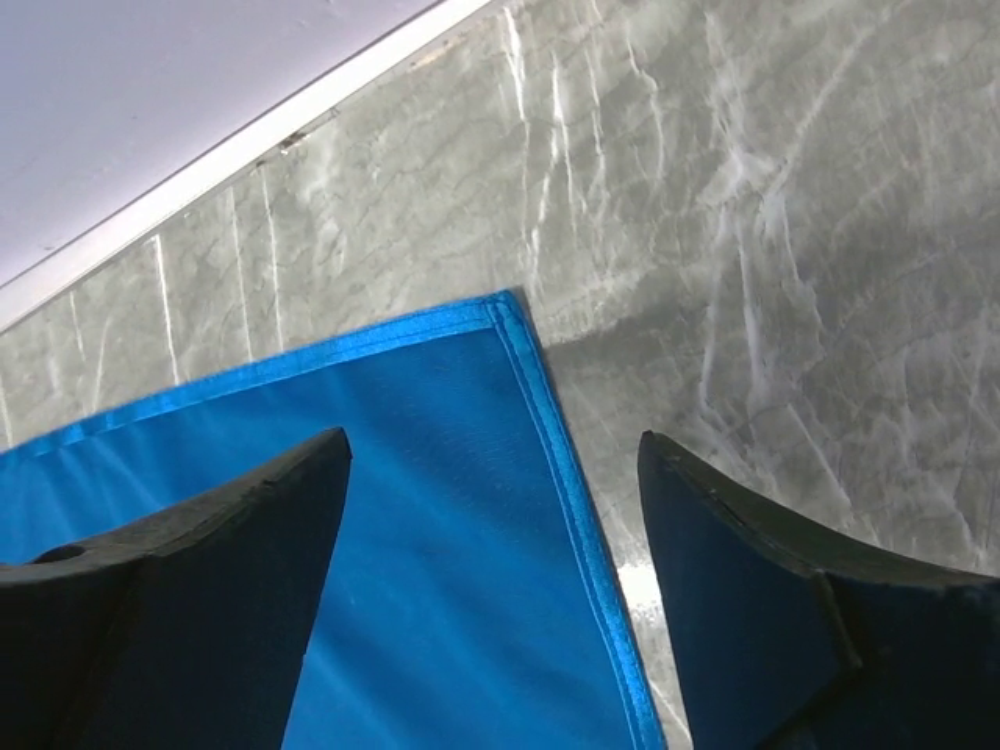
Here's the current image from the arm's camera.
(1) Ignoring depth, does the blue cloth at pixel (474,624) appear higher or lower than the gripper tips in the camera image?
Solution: lower
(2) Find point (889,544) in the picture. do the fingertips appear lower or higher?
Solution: higher
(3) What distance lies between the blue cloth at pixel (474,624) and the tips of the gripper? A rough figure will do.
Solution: 8 centimeters
